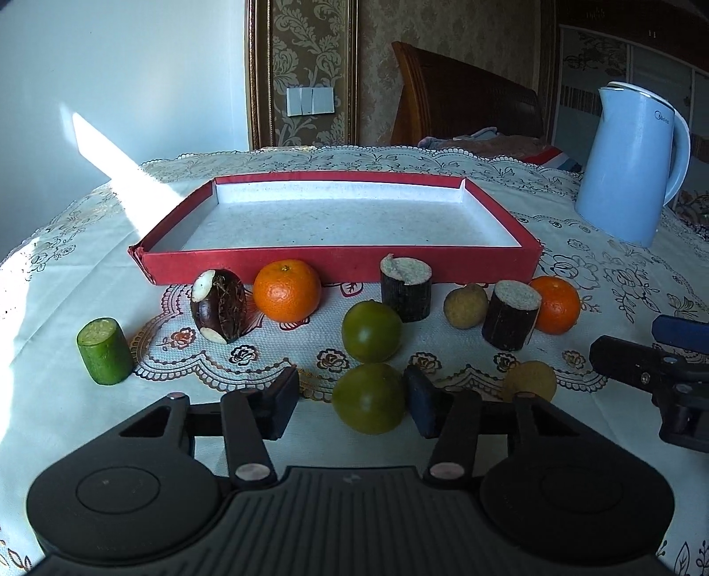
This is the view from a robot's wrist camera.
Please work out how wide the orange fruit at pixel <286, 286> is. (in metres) Close to 0.042 m.
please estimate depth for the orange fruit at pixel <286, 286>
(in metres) Maybe 0.193 m.
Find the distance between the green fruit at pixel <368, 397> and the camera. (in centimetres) Maybe 13.5 cm.
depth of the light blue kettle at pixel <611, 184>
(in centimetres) Around 34.5 cm.
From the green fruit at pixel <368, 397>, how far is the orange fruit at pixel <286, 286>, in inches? Best guess: 3.5 in.
